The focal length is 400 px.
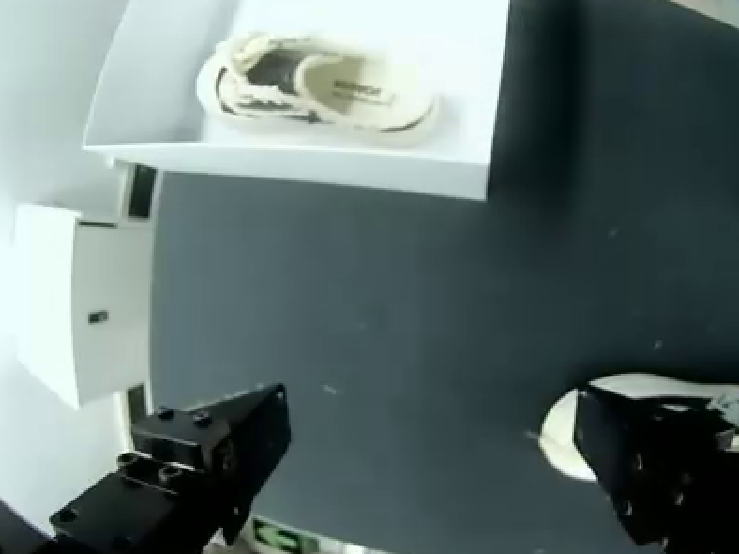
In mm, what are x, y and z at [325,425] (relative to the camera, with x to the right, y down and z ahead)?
(-49, 155, 395)

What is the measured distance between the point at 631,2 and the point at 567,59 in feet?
0.405

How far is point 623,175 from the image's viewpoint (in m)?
0.305

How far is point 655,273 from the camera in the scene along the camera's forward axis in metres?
0.302

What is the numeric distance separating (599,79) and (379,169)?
9.63 inches

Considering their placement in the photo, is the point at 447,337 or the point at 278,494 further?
the point at 278,494

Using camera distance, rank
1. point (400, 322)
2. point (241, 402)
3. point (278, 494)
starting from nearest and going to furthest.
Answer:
point (241, 402), point (400, 322), point (278, 494)

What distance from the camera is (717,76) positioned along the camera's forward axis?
0.858 feet

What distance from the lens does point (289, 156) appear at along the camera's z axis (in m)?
0.266

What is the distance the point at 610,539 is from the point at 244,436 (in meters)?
0.459

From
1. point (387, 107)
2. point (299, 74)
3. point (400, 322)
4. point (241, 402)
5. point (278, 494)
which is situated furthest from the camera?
point (278, 494)

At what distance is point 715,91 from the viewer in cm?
26.5

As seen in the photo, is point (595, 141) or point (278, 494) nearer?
point (595, 141)

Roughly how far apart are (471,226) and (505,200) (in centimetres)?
3.9

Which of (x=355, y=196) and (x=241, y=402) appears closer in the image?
(x=241, y=402)

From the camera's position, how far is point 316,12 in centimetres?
37.8

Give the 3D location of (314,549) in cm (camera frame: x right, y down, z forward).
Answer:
(-25.9, 106.8, 129.1)

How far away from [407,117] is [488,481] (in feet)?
1.174

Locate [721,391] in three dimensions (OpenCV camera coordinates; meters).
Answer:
(0.334, 0.121, 0.260)

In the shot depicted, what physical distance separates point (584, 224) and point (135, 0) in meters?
0.528

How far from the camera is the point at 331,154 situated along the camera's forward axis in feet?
0.811

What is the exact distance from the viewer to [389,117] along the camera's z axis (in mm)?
329

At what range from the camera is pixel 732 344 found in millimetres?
277
